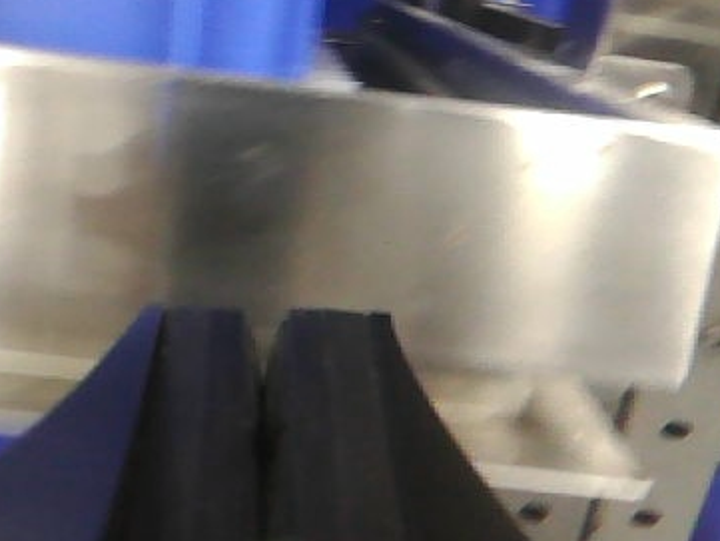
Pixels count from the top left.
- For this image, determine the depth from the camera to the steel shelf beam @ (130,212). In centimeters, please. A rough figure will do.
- 23 cm from the camera.
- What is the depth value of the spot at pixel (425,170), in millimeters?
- 232 mm.
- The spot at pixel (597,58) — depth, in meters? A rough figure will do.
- Roughly 0.36 m from the viewpoint.
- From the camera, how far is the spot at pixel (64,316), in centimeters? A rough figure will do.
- That's 22 cm.
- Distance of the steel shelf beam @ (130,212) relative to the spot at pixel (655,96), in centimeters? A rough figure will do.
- Somewhere around 22 cm.
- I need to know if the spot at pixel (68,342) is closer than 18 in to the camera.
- Yes.
